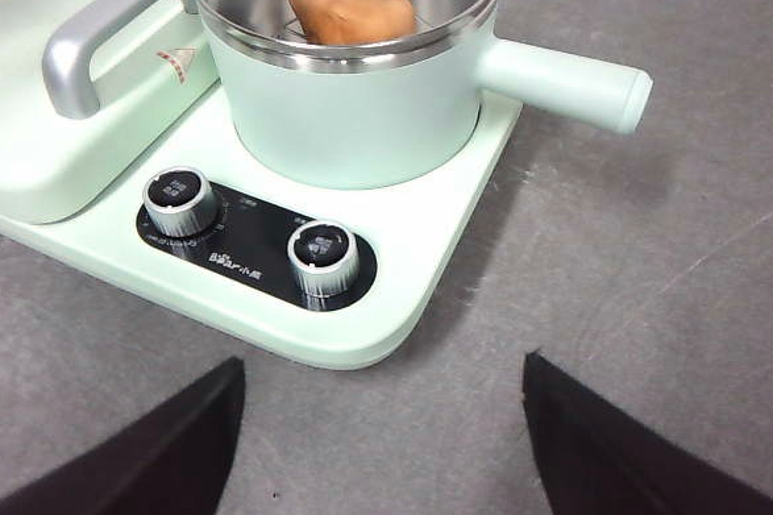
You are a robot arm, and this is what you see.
Aiming the tool tip at the orange-brown potato at <348, 0> without moving forward requires 1.7 centimetres to the left and 7.3 centimetres up.
Along where the gripper points, the separation between its tips and the dials at <324, 250> is 15.5 centimetres.
The left-right offset of the dials at <324, 250> with respect to the end effector is 2.7 centimetres to the left.
Ignoring sideways offset, the orange-brown potato at <348, 0> is ahead of the fingertips along the approach axis by 22.4 centimetres.
